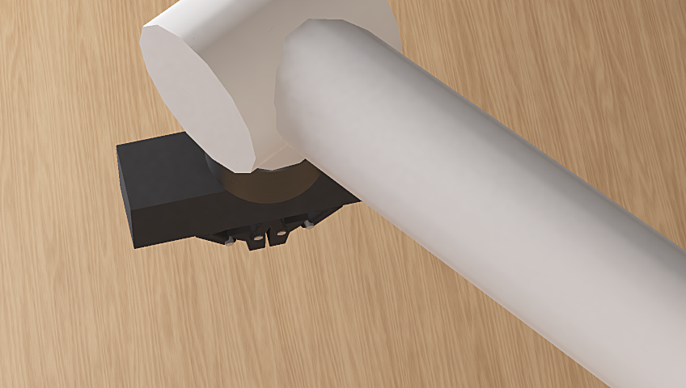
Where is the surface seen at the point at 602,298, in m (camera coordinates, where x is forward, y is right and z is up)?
(0.935, 0.099, -0.040)

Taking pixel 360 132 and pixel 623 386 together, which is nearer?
pixel 623 386

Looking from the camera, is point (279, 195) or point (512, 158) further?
point (279, 195)

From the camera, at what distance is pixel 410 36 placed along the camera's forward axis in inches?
70.86

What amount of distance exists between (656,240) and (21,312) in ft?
2.652

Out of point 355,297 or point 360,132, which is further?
point 355,297

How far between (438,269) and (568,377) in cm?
11.9

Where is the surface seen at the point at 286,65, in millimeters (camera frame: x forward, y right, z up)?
(1034, -24, 54)

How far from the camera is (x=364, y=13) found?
3.456 feet

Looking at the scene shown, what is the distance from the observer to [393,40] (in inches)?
42.07

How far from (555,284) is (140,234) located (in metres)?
0.311

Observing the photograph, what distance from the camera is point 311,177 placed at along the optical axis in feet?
3.821

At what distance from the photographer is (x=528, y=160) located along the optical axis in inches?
38.62

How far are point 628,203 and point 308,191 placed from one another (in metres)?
0.571

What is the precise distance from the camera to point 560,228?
0.953m

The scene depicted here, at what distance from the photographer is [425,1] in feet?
5.959

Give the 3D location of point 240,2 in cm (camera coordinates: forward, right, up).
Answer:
(104.2, -4.3, 8.1)

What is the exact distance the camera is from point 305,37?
103.6cm

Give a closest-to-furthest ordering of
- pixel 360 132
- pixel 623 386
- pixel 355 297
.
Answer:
pixel 623 386 → pixel 360 132 → pixel 355 297

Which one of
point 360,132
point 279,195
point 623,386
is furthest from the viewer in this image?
point 279,195

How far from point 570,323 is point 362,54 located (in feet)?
0.515

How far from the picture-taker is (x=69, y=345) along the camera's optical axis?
1.667 metres

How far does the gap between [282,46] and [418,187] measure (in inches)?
3.74
